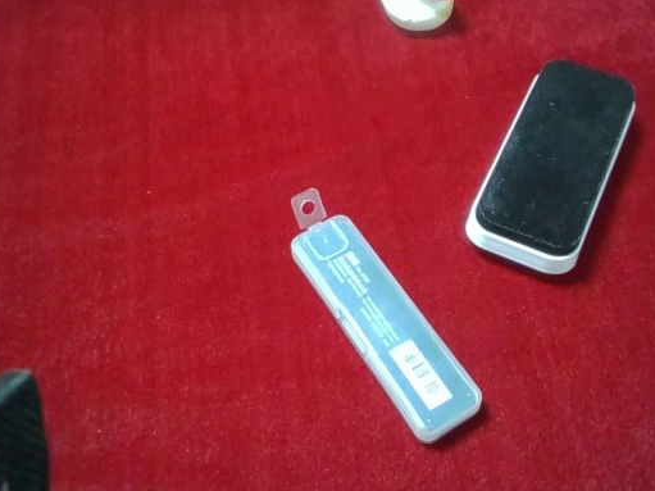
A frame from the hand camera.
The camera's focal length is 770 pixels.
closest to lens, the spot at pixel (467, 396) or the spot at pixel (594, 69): the spot at pixel (467, 396)
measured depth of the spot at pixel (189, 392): 387 mm
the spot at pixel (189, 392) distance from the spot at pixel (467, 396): 135 mm
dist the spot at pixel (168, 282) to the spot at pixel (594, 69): 268 mm
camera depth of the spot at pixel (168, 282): 419 mm
